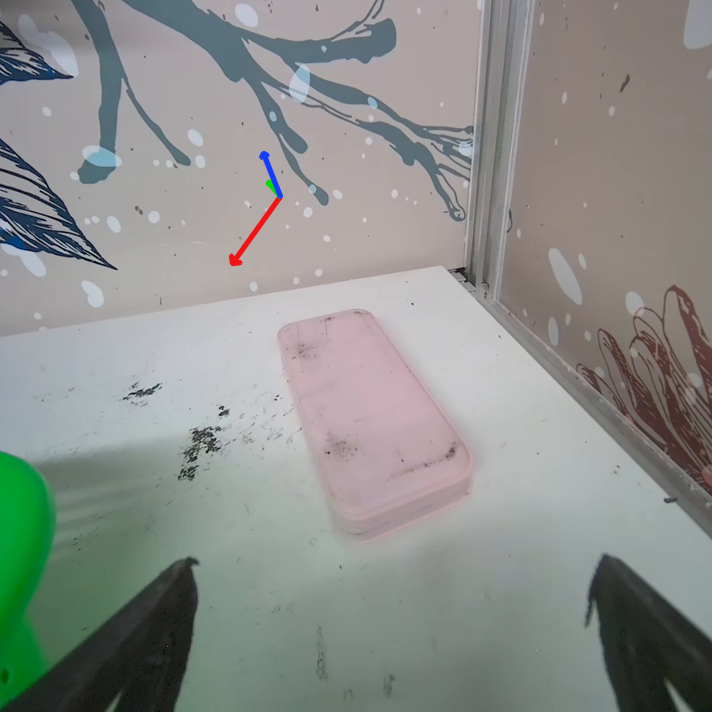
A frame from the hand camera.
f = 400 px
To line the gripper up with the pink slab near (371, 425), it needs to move 1.4cm to the left.
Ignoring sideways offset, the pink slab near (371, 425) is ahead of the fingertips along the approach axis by 14.7cm.
